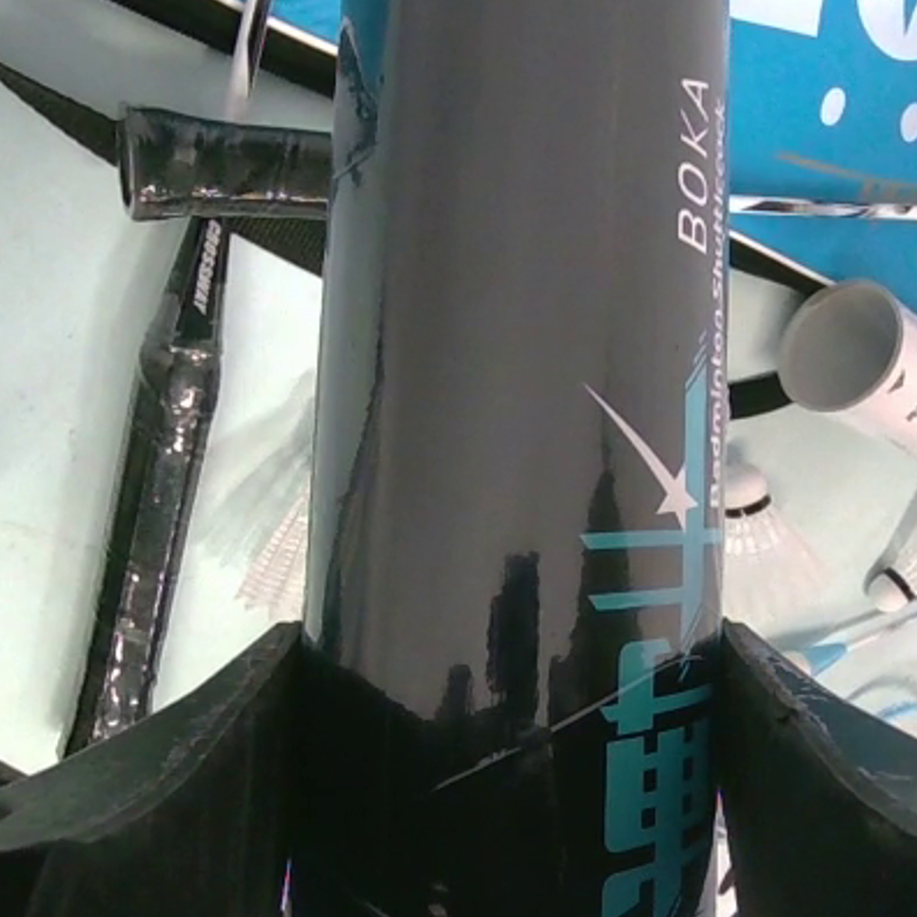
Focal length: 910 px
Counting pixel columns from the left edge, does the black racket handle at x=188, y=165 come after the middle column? no
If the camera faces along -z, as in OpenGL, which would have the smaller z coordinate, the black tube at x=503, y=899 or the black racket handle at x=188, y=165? the black racket handle
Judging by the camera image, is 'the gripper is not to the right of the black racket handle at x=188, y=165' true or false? false
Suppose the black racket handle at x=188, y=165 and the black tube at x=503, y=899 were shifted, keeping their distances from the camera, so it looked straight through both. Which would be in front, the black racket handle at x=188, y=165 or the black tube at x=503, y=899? the black tube
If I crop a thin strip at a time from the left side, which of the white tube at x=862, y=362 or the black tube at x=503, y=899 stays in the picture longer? the white tube
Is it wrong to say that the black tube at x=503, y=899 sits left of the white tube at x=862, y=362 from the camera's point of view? no
